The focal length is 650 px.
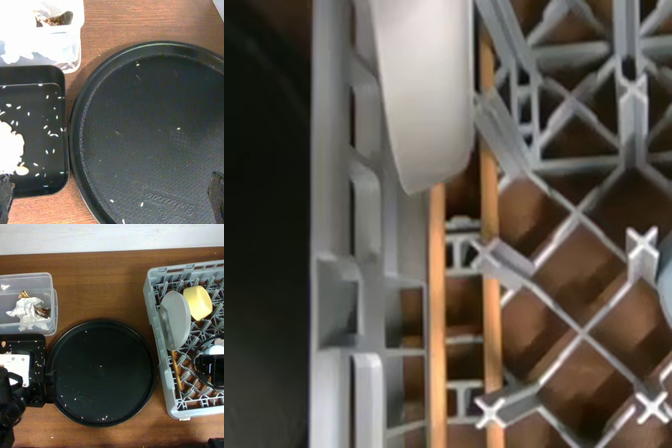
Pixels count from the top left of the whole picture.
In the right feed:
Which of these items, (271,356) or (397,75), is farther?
(271,356)

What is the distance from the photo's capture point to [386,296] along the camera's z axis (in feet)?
0.88

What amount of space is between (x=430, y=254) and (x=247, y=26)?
16.6cm

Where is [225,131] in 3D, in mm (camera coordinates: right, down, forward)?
(-114, -48, 367)

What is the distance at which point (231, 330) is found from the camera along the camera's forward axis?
1.134ft

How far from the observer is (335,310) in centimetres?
23.4

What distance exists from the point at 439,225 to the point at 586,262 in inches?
2.77

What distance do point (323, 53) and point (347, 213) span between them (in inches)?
2.29

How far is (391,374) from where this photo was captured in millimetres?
269

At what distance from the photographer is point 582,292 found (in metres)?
0.30

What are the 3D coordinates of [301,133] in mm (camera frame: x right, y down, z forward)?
(-73, -46, 355)

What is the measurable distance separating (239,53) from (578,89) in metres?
0.19

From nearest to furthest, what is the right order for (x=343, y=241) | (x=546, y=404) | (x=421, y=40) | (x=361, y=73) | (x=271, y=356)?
(x=421, y=40) → (x=343, y=241) → (x=361, y=73) → (x=546, y=404) → (x=271, y=356)

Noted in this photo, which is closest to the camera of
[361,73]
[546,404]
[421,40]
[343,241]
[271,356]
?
[421,40]

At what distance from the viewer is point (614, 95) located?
299 mm

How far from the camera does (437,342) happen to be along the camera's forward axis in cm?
29.4

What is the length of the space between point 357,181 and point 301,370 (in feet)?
0.37

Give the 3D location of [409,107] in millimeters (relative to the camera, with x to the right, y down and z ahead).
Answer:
(-9, -31, 178)

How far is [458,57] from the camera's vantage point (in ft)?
0.56

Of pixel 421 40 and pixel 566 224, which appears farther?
pixel 566 224

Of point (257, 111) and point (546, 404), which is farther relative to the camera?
point (257, 111)

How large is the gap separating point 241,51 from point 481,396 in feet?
0.75

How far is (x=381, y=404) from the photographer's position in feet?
0.83
